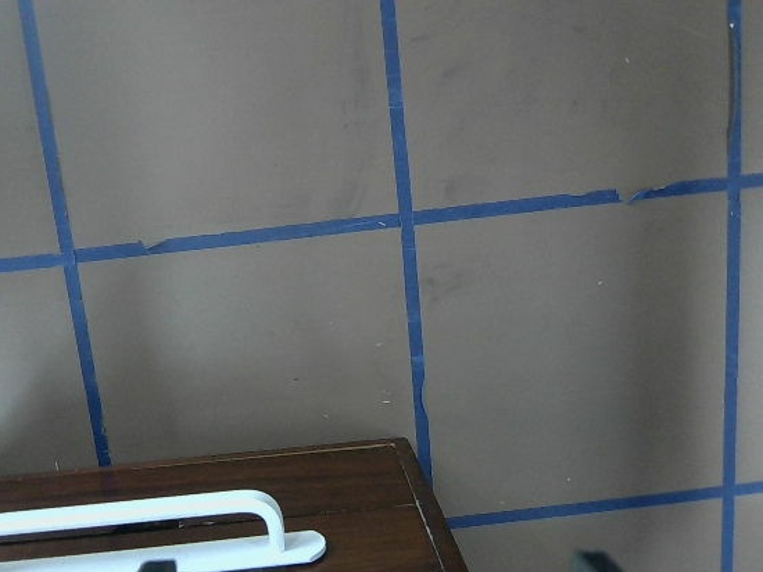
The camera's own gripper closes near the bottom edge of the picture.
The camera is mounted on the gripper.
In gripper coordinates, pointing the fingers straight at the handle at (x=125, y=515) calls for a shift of 11.2cm to the left and 4.9cm down.
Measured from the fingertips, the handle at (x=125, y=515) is 20.2cm away.
